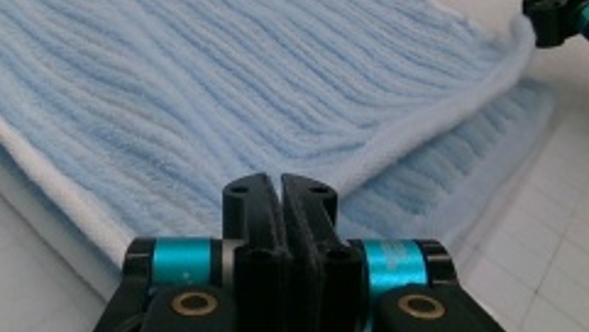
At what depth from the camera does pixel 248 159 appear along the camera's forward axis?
187 mm

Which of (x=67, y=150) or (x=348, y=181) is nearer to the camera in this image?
(x=67, y=150)

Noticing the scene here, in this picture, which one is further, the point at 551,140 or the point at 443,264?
the point at 551,140

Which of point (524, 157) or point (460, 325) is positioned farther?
point (524, 157)

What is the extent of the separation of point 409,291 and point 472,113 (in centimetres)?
20.1

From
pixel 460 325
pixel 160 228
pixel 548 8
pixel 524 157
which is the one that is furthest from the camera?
pixel 548 8

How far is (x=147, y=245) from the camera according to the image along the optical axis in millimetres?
84

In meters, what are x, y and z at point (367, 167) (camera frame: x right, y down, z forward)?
(0.026, 0.001, 0.199)

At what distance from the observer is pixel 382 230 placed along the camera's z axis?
0.615ft

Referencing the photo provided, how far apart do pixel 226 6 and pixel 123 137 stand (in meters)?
0.12

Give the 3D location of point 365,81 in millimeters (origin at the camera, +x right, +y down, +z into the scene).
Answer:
(32, -39, 254)

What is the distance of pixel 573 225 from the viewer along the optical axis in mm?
229

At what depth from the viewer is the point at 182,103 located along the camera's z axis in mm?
194

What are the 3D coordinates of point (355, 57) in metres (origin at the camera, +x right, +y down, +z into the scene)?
(0.028, -0.053, 0.267)

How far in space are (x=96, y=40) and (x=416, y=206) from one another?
14.1cm

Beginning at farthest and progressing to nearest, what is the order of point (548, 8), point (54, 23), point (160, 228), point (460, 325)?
point (548, 8)
point (54, 23)
point (160, 228)
point (460, 325)

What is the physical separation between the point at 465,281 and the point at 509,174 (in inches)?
2.98

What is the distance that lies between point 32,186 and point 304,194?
0.300ft

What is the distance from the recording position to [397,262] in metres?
0.09

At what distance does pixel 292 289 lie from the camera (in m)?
0.09

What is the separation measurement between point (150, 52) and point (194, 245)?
0.477 ft

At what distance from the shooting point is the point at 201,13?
0.25 m

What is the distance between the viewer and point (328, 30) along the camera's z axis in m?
0.28
